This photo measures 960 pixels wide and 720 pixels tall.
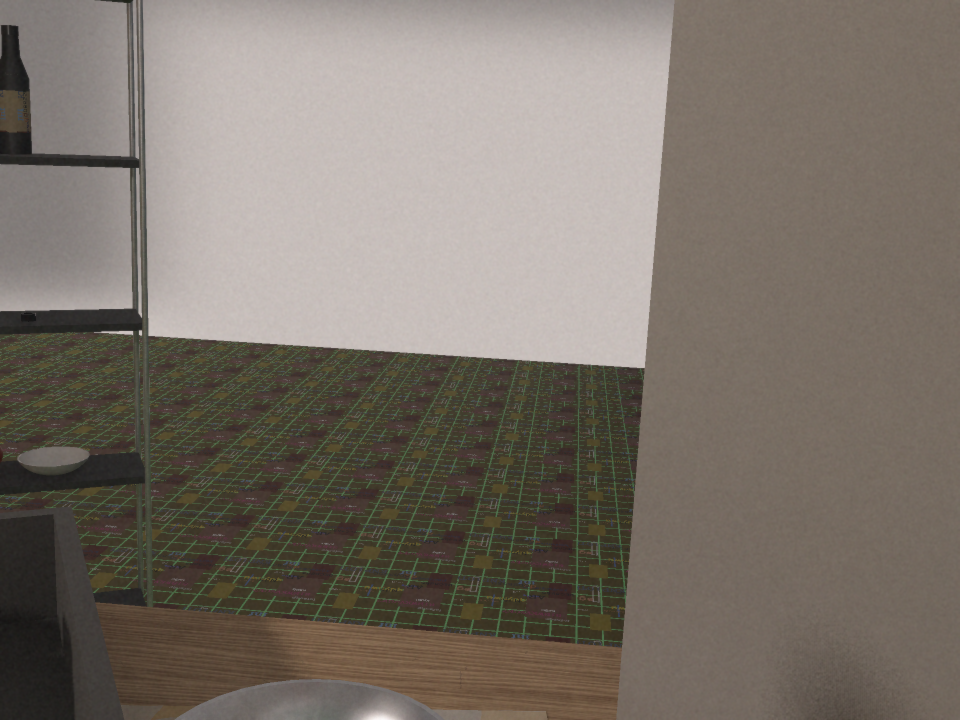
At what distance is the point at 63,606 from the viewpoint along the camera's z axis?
64.5cm

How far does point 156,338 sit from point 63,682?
4594 millimetres

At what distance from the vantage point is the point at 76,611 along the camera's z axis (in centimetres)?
56.7

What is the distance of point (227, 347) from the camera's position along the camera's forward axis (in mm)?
4923

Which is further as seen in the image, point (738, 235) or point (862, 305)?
point (738, 235)

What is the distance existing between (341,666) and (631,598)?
0.27 m

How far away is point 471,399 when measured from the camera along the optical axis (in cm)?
419.4

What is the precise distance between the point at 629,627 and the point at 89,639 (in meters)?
0.27

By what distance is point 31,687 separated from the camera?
628mm

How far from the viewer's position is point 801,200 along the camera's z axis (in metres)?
0.36

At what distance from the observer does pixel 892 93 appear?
1.063 feet

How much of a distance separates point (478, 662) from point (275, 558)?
197.8cm

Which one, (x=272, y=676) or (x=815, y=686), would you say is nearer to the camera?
(x=815, y=686)

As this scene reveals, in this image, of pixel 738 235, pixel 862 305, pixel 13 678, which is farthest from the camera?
pixel 13 678

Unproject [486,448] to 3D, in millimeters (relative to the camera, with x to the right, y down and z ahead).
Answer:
(21, 291, 3561)

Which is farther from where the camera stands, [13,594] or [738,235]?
[13,594]

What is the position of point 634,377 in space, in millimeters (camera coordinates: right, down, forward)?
(672, 76, 4713)

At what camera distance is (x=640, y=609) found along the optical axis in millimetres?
469

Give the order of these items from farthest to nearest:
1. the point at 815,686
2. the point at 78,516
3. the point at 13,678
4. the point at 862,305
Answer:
the point at 78,516 > the point at 13,678 > the point at 815,686 > the point at 862,305

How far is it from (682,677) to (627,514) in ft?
8.54

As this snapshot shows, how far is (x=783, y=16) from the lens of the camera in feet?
1.21

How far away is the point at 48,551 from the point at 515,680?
314 millimetres

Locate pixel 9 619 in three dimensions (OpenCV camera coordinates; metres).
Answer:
(-0.306, 0.169, 0.704)
